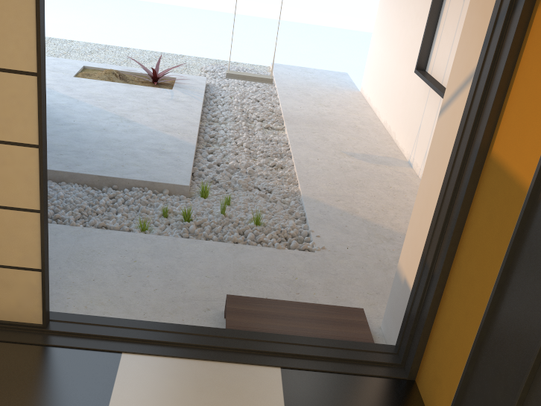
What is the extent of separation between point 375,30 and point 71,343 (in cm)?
630

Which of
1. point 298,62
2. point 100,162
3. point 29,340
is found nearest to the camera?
point 29,340

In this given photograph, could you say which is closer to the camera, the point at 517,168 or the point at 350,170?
the point at 517,168

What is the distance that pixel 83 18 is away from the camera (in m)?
14.3

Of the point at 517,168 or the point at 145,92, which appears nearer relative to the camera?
the point at 517,168

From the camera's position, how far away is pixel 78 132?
5.32 m

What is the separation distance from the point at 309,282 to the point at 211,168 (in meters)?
1.77

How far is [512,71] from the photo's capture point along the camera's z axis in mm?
2279

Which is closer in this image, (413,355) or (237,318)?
(413,355)

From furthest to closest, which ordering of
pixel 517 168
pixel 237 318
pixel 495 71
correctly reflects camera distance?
1. pixel 237 318
2. pixel 495 71
3. pixel 517 168

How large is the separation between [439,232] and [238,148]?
133 inches

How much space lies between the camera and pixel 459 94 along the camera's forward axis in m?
2.75

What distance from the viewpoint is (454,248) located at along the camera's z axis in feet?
8.32

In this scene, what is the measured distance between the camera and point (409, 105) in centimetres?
626

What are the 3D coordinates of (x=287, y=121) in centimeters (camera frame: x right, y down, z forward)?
(17, -81, 672)

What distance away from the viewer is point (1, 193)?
247 centimetres

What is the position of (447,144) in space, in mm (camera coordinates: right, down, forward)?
(736, -241, 2801)

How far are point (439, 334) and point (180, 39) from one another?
12.1m

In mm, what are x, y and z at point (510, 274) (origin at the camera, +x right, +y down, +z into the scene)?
(771, 231, 2130)

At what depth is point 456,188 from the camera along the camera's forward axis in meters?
2.52

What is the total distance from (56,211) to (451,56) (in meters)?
3.20

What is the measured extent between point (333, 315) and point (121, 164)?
7.45ft

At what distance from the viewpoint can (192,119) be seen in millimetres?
6092
